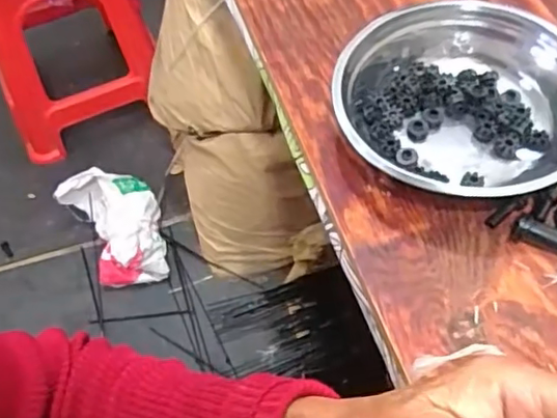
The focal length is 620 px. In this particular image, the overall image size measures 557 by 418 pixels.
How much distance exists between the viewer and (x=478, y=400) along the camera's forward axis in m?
0.227

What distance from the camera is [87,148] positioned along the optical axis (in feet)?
5.236

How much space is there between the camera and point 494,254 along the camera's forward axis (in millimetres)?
522

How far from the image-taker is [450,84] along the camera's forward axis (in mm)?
603

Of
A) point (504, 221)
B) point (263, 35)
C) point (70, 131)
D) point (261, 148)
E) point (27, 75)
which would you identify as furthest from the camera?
point (70, 131)

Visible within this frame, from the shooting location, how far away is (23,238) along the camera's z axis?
1443 millimetres

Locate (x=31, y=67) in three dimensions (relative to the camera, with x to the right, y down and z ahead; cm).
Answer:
(-56.4, -32.2, 141.0)

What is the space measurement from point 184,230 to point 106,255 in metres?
0.196

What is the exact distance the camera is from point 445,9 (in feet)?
1.962

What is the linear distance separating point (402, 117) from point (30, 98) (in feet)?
3.715

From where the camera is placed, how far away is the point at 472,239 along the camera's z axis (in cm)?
53.0

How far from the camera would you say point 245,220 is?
1235 mm

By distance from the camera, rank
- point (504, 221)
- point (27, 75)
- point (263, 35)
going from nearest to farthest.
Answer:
point (504, 221) → point (263, 35) → point (27, 75)

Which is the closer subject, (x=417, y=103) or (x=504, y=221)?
(x=504, y=221)

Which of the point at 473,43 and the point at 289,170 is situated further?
the point at 289,170

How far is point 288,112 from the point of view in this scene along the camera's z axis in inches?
24.20

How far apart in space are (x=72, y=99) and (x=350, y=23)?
3.197 ft

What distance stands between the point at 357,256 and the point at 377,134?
0.123m

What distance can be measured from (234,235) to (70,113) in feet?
1.797

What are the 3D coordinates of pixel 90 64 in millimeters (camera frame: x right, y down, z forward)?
(-531, -408, 1751)

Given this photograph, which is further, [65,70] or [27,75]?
[65,70]

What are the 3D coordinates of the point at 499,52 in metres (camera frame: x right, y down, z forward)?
(0.207, -0.147, 0.592)

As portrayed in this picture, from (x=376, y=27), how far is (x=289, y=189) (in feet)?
1.746
